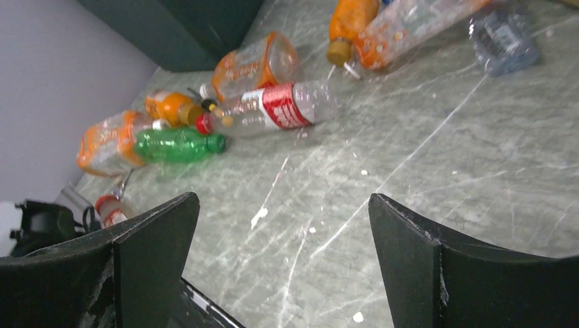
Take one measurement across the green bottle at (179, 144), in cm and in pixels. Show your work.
Real size ≈ 5.8 cm
Opposite edges: (179, 128), (179, 162)
Size in pixels = 162 − 128 = 34 px
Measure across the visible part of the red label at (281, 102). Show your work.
Real size ≈ 6.3 cm
Opposite edges: (274, 87), (293, 128)
Size in pixels = √((293 − 274)² + (128 − 87)²) = 45 px
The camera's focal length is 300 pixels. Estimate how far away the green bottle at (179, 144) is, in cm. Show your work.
Distance = focal length × real size / size in pixels = 300 × 5.8 / 34 = 51.2 cm
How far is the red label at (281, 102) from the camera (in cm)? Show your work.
Distance = focal length × real size / size in pixels = 300 × 6.3 / 45 = 42.0 cm
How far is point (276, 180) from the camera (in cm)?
41.9
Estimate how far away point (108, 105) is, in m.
0.696
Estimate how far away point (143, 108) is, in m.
0.688
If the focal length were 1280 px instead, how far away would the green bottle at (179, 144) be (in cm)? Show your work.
Distance = focal length × real size / size in pixels = 1280 × 5.8 / 34 = 218.4 cm
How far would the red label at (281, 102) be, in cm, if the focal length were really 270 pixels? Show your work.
Distance = focal length × real size / size in pixels = 270 × 6.3 / 45 = 37.8 cm
